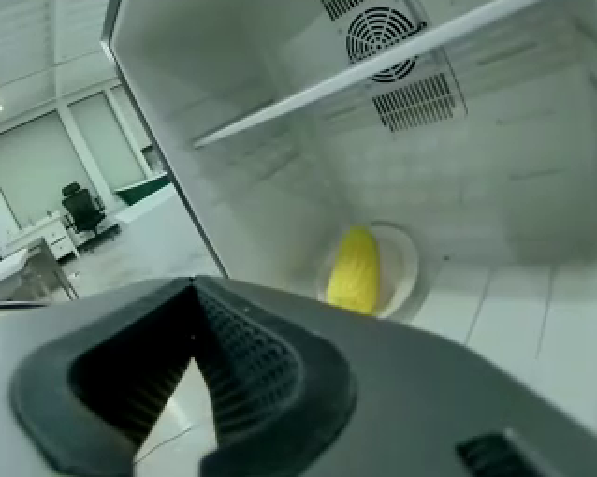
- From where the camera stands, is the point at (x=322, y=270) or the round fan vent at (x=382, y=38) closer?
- the round fan vent at (x=382, y=38)
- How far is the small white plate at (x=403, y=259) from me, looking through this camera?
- around 15.6 inches
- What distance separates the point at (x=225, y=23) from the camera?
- around 12.0 inches
